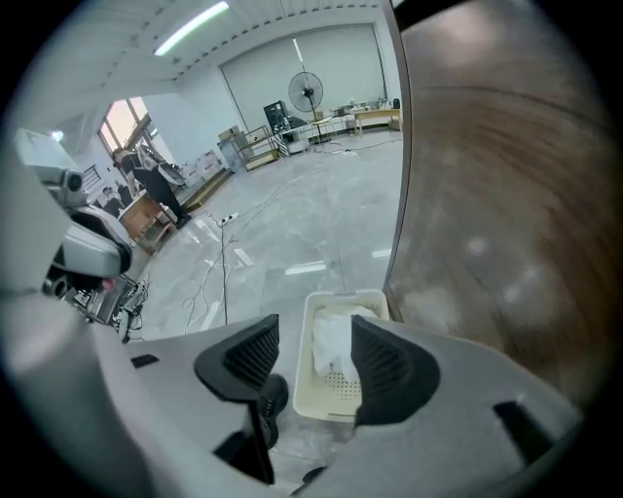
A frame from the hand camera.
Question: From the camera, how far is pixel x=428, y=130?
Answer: 10.2cm

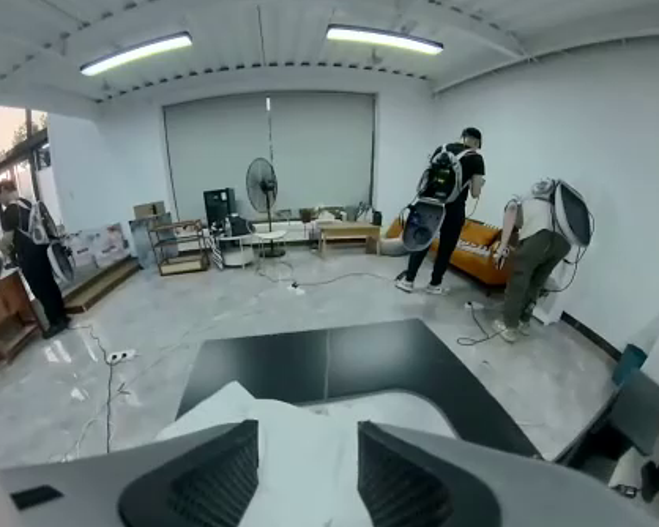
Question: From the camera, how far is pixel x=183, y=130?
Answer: 343.6cm

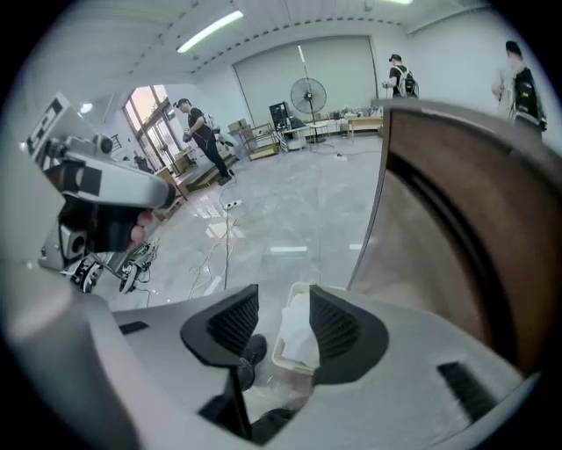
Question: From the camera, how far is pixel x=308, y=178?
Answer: 161.5cm

